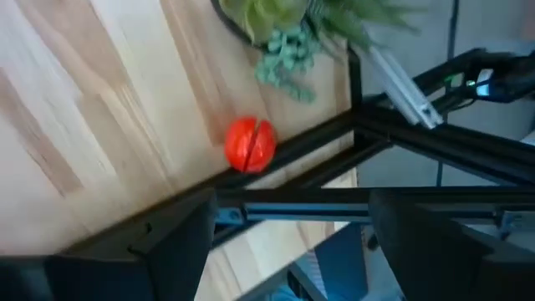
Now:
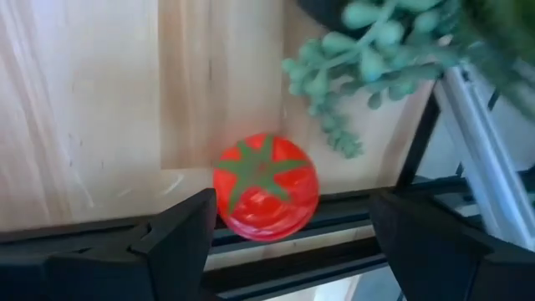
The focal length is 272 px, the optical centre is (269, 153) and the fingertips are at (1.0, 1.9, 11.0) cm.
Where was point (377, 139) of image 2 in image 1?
[324, 84]
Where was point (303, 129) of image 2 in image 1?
[277, 98]
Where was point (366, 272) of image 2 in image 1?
[358, 165]
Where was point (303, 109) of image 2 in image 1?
[272, 87]
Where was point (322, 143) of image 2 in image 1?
[291, 100]
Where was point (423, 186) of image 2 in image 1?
[370, 102]
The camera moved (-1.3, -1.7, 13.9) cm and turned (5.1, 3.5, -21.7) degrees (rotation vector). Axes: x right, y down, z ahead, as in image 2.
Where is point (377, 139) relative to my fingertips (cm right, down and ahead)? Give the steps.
In image 1: (324, 84)
Lens distortion: small
Corrected for the turn = (324, 84) rotated by (-5.1, -3.5, 21.7) degrees = (323, 131)
Shift in x = 323 - 377 = -54 px
Pixels from centre = 323 - 269 = 54 px
Depth = (focal length × move right - pixels from centre × move ahead) / shift = (272 × (-1.3) - 54 × 13.9) / (-54) = (-353.6 - 750.6) / (-54) = -1104.2 / (-54) = 20.4 cm
Right of the camera = (x - centre x) × depth / focal length = (377 - 269) × 20.4 / 272 = 8.1 cm
Down from the camera = (y - centre y) × depth / focal length = (139 - 153) × 20.4 / 272 = -1.0 cm
From the fingertips = (right, down, depth) - fingertips = (8.1, -1.0, 20.4) - (1.0, 1.9, 11.0) = (7.1, -2.9, 9.4) cm
Would the fingertips close on that exact spot? no
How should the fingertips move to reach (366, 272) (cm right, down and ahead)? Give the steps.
In image 1: (358, 165)
Lens distortion: small
Corrected for the turn = (358, 165) rotated by (-5.1, -3.5, 21.7) degrees = (326, 217)
Shift in y = 217 - 272 = -55 px
Pixels from centre = 217 - 153 = 64 px
Depth = (focal length × move down - pixels from centre × move ahead) / shift = (272 × (-1.7) - 64 × 13.9) / (-55) = (-462.4 - 889.6) / (-55) = -1352 / (-55) = 24.6 cm
Right of the camera = (x - centre x) × depth / focal length = (366 - 269) × 24.6 / 272 = 8.8 cm
Down from the camera = (y - centre y) × depth / focal length = (272 - 153) × 24.6 / 272 = 10.8 cm
From the fingertips = (right, down, depth) - fingertips = (8.8, 10.8, 24.6) - (1.0, 1.9, 11.0) = (7.8, 8.9, 13.6) cm
Would the fingertips close on that exact spot? no
